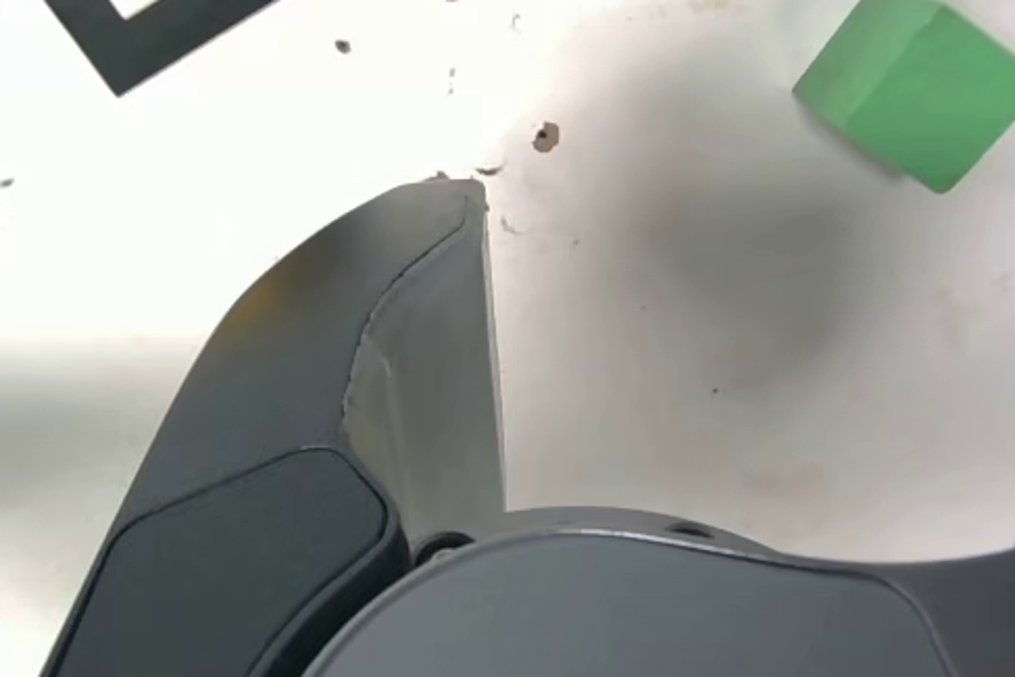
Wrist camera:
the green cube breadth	5.3 centimetres
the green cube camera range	21.4 centimetres
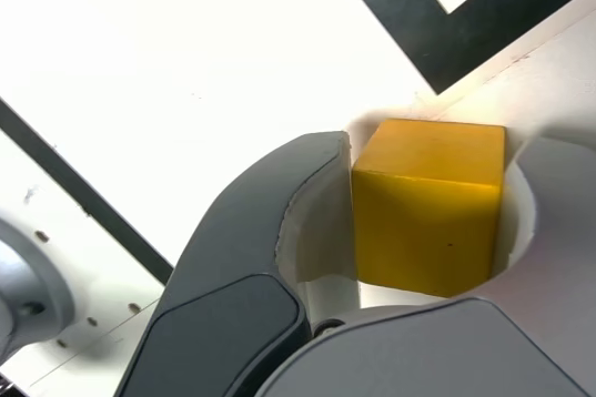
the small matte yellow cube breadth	3.9 centimetres
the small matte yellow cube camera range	11.3 centimetres
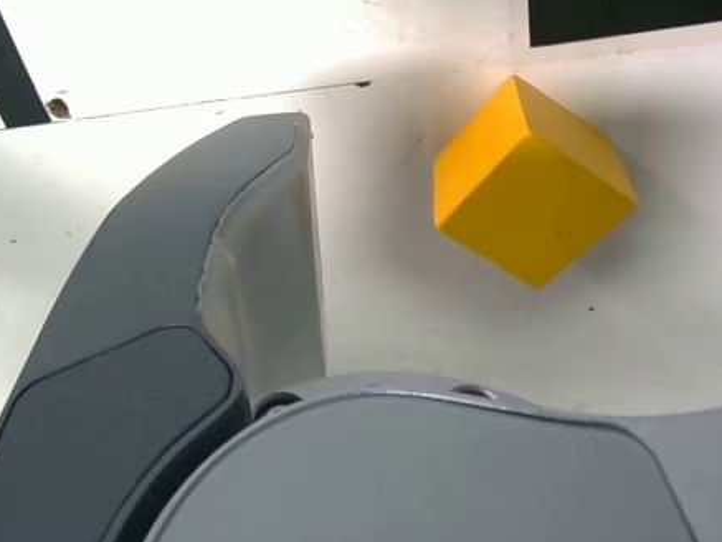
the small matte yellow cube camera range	17.6 centimetres
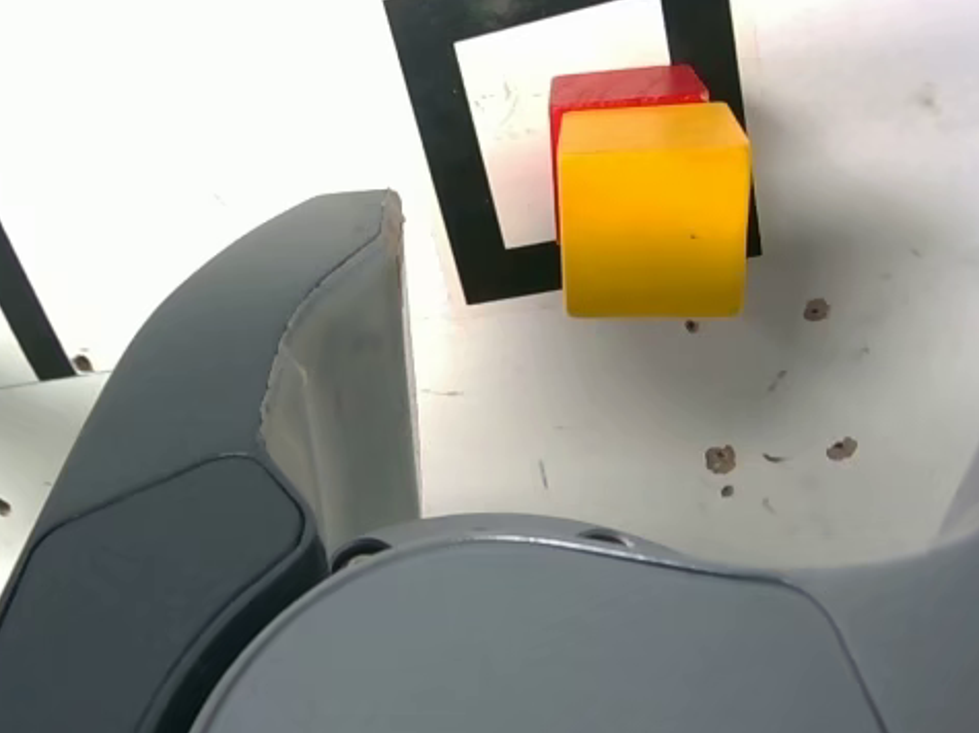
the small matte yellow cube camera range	17.2 centimetres
